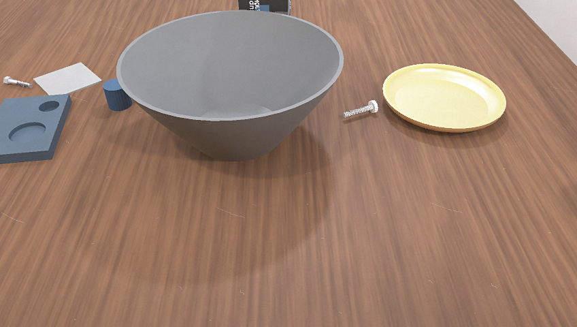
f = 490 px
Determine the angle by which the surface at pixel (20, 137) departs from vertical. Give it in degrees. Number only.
90
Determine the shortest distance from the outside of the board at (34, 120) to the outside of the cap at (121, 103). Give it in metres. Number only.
0.04
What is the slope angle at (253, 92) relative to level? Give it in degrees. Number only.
54
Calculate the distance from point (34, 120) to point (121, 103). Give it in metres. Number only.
0.09
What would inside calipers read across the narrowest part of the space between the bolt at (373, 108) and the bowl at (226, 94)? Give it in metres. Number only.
0.05
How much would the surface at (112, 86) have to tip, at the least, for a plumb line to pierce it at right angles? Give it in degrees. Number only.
1
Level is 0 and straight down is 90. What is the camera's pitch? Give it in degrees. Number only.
40
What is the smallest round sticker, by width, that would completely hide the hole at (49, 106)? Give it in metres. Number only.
0.02
